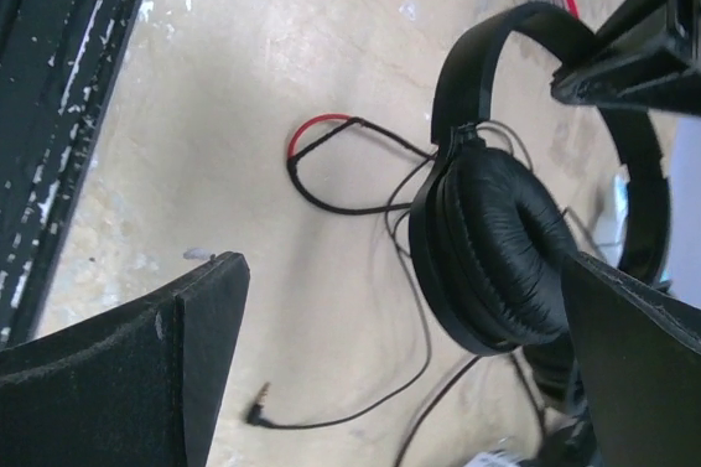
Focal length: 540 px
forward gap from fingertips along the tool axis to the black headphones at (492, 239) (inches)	0.5
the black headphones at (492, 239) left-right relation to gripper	right
